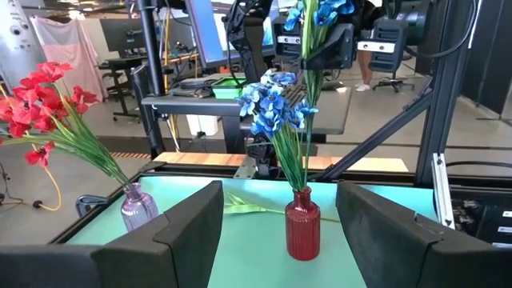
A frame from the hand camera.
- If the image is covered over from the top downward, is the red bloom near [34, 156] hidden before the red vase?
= yes
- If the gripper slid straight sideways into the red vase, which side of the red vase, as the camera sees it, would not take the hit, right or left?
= right
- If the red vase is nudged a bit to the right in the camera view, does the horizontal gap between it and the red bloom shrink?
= no
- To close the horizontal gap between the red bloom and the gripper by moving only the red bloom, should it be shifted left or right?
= right
